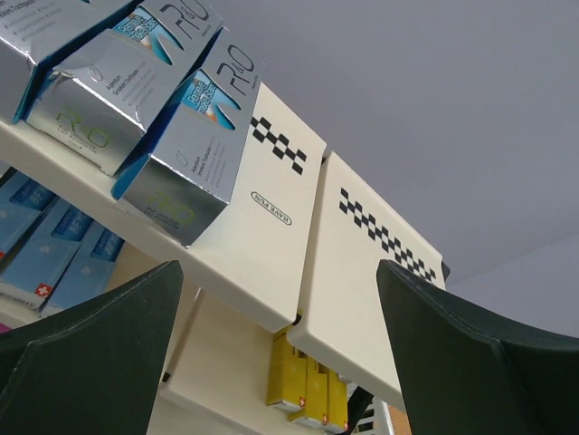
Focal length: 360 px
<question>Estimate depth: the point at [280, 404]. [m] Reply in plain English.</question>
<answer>The point at [280, 404] sits about 0.414 m away.</answer>
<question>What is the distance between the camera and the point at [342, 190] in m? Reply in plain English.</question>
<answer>It's roughly 0.390 m from the lens.</answer>
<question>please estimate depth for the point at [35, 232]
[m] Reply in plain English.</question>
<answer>It's 0.314 m away.</answer>
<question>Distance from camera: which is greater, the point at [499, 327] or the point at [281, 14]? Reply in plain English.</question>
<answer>The point at [281, 14].</answer>
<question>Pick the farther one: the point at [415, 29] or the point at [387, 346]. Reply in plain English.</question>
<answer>I'd go with the point at [415, 29].</answer>
